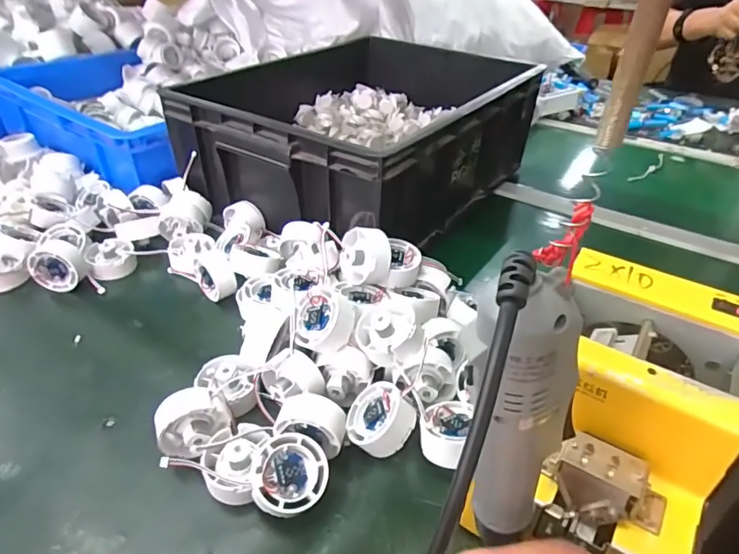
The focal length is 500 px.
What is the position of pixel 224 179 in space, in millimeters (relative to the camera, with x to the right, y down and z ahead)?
(-186, -126, 635)

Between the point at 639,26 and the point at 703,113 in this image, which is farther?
the point at 703,113

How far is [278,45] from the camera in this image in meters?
0.93

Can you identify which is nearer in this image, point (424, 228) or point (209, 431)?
point (209, 431)

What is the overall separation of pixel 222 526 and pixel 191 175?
45.2cm

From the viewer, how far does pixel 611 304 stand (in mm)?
352

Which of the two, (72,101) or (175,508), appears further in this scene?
(72,101)

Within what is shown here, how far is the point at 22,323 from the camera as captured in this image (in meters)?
0.54

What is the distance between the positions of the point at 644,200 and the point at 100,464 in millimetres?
1313

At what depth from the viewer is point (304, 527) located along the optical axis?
350mm

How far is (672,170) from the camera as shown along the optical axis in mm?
1206

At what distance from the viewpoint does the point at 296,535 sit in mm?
347

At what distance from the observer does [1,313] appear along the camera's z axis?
55.7cm

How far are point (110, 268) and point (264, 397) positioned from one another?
28.7cm

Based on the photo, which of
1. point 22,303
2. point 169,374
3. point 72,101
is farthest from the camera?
point 72,101

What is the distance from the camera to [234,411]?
0.42 meters

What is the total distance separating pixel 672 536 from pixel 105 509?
1.230 ft

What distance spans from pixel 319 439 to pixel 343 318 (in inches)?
3.87

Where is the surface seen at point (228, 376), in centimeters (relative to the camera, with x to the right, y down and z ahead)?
(-12.4, 8.7, 43.5)

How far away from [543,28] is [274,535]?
1089 millimetres

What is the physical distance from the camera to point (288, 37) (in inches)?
36.88

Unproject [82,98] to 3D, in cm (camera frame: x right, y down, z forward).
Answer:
(-52.9, -32.9, 91.4)

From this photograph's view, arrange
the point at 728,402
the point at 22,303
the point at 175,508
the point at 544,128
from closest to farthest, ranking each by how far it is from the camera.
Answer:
the point at 728,402
the point at 175,508
the point at 22,303
the point at 544,128
